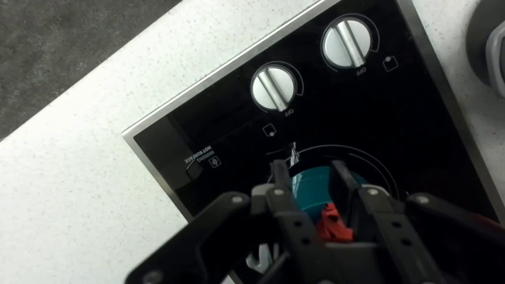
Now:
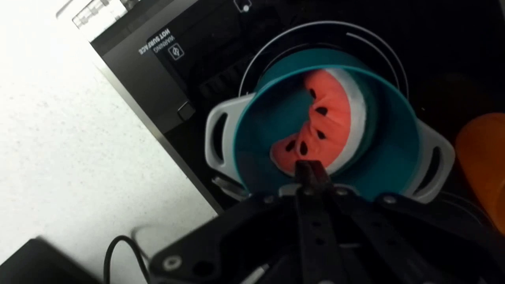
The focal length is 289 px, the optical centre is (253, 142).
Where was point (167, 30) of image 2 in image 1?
[209, 146]
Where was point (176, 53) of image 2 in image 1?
[215, 163]
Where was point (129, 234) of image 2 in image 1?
out of view
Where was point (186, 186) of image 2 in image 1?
hidden
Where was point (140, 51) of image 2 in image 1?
[186, 160]
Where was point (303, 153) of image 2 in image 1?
hidden
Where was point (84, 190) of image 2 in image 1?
[121, 267]
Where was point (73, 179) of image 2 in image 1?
[112, 258]
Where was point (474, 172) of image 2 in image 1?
hidden
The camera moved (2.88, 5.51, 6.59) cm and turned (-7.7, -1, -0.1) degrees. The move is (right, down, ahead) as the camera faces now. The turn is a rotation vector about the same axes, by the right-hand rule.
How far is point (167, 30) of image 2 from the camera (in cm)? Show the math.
In image 1: (209, 146)
Lens distortion: small
Without the rotation = (209, 146) rotated by (7.7, 1, 0.1) degrees = (214, 107)
Disparity in y = 107 - 30 = 77 px
Pixels from centre = 107 - 142 = -35 px
Depth = (focal length · move down - pixels from centre · move ahead) / disparity = (289 · 5.51 - (-35) · 6.59) / 77 = (1592.39 - (-230.65)) / 77 = 1823.04 / 77 = 23.7 cm
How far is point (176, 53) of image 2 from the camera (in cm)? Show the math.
In image 1: (215, 163)
Lens distortion: small
Without the rotation = (215, 163) rotated by (7.7, 1, 0.1) degrees = (220, 124)
Disparity in y = 124 - 53 = 71 px
Pixels from centre = 124 - 142 = -18 px
Depth = (focal length · move down - pixels from centre · move ahead) / disparity = (289 · 5.51 - (-18) · 6.59) / 71 = (1592.39 - (-118.62)) / 71 = 1711.01 / 71 = 24.1 cm
